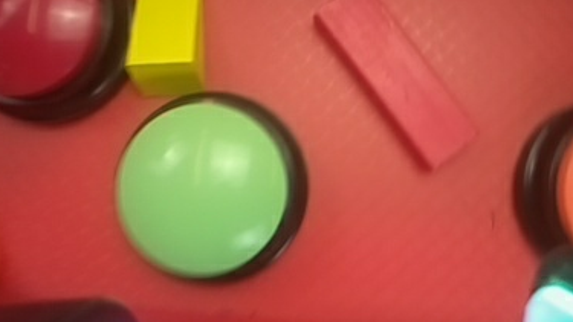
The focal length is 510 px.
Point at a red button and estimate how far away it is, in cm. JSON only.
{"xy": [28, 16], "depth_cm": 20.7}
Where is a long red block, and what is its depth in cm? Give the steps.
Pixel: (358, 23)
Opposite edges: (371, 93), (421, 55)
Size in the image = √((421 − 371)² + (93 − 55)²) = 63 px
Physical size ≈ 2.9 cm
Depth = focal length × physical size ÷ size in the image = 510 × 2.9 ÷ 63 = 23.5 cm
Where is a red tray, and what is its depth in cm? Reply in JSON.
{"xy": [402, 283], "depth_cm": 23.8}
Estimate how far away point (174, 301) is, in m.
0.232
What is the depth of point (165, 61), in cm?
21.7
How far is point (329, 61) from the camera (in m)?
0.246
